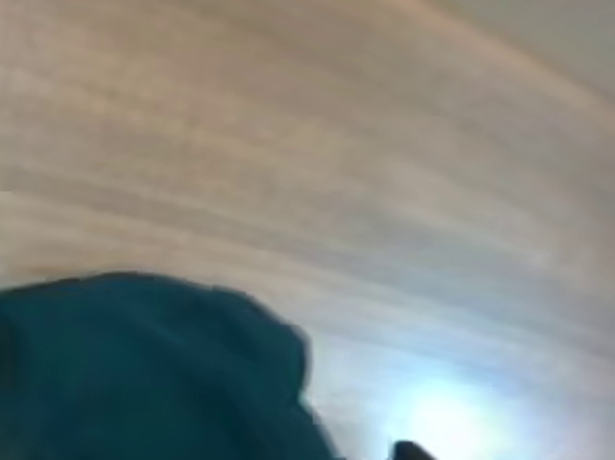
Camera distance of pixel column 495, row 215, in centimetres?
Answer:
About 53.2 cm.
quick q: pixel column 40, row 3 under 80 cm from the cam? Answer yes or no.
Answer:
Yes
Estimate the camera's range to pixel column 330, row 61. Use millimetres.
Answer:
It's roughly 468 mm from the lens.
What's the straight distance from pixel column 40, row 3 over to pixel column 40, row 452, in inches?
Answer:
About 9.4 in, straight-line.
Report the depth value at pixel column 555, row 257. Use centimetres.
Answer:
I'd say 56.4 cm.
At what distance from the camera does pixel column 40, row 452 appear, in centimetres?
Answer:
It's roughly 31.3 cm from the lens.
